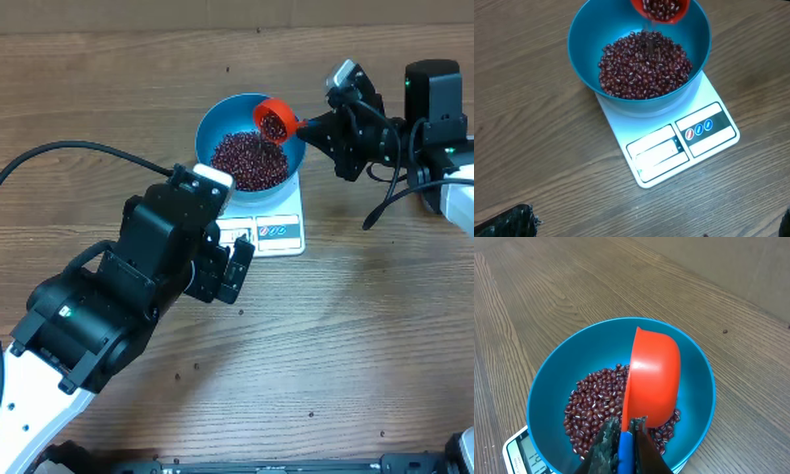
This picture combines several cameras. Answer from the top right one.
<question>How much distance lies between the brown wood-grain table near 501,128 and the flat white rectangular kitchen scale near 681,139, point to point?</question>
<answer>The direct distance between the brown wood-grain table near 501,128 and the flat white rectangular kitchen scale near 681,139 works out to 26.4 centimetres.</answer>
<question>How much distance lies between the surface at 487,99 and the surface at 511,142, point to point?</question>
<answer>The direct distance between the surface at 487,99 and the surface at 511,142 works out to 8.4 centimetres.</answer>
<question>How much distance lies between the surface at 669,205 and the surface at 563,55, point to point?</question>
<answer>The direct distance between the surface at 669,205 and the surface at 563,55 works out to 28.7 centimetres.</answer>
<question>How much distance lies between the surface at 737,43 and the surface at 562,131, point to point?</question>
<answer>The direct distance between the surface at 737,43 and the surface at 562,131 works out to 30.4 centimetres.</answer>
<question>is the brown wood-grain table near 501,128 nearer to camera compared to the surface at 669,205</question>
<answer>No</answer>
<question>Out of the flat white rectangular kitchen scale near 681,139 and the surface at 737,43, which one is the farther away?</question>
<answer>Of the flat white rectangular kitchen scale near 681,139 and the surface at 737,43, the one with the larger depth is the surface at 737,43.</answer>
